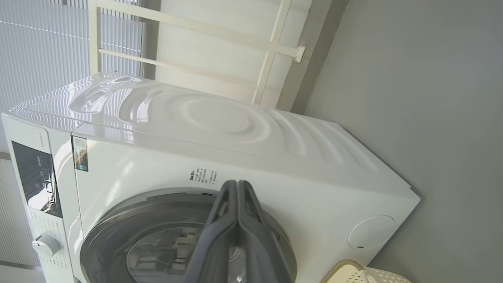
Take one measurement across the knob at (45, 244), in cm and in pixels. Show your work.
Physical size: about 5.2 cm
Opposite edges: (37, 236), (55, 254)
Apparent size = sqrt((55 - 37)^2 + (254 - 236)^2) = 25 px
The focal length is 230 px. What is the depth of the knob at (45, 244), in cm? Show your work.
Depth = focal length * physical size / apparent size = 230 * 5.2 / 25 = 47.8 cm
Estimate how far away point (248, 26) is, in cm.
105.2
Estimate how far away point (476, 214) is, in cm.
37.1
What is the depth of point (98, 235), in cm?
40.2
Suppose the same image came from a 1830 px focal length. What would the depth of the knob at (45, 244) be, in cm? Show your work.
Depth = focal length * physical size / apparent size = 1830 * 5.2 / 25 = 380.6 cm
